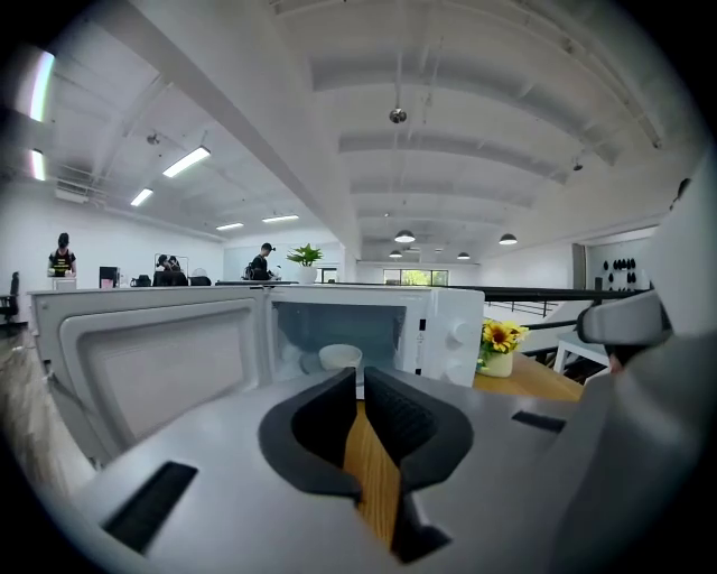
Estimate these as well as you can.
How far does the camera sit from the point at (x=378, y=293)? 32 cm
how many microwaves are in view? Just one
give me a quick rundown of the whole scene The gripper is facing an open white microwave on a wooden surface, with a light-coloured bowl inside it. A green potted plant sits on top and yellow flowers are off to the right. Behind that is a big white room with ceiling lights and a few people in the background.
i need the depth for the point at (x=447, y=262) 636 cm
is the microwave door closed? No, the door is swung wide open.
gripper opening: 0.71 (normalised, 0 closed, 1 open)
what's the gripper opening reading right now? 0.71 (normalised)
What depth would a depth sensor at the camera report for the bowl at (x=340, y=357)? 38 cm
